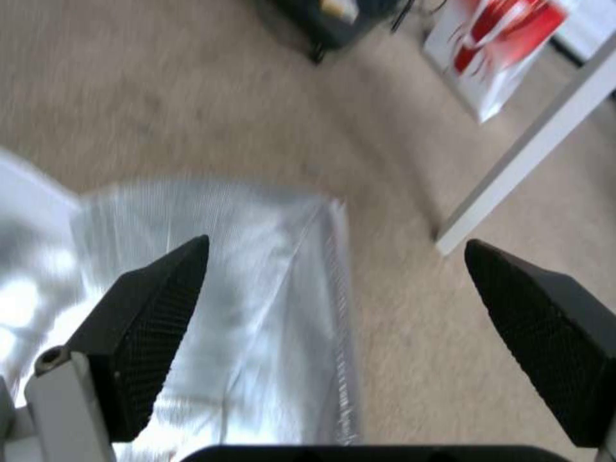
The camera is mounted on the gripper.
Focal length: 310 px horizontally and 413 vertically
1. How far away does the surface at x=370, y=359 sit from the point where this was shot in cm? Digits only.
45.9
2. How far away does the surface at x=424, y=131 sit from the point where this was shot in cm? Digits only.
82.5
3. How far away does the surface at x=137, y=133 sit from the point where this was shot in cm? Digits only.
47.2
4. How far away does the surface at x=546, y=83 sit from the point where this was shot in cm? Digits only.
152.1
5. How far away does the surface at x=3, y=86 sit from the point where this was shot in cm? Digits only.
42.0
6. How far away does the surface at x=355, y=77 sit from the point where this was shot in cm? Digits only.
81.0
7. Distance of the surface at x=510, y=104 from the lens in cm? Digits only.
117.9
8. How far is the surface at x=370, y=359 away from the surface at x=546, y=83 in cm? Digits only.
167.3
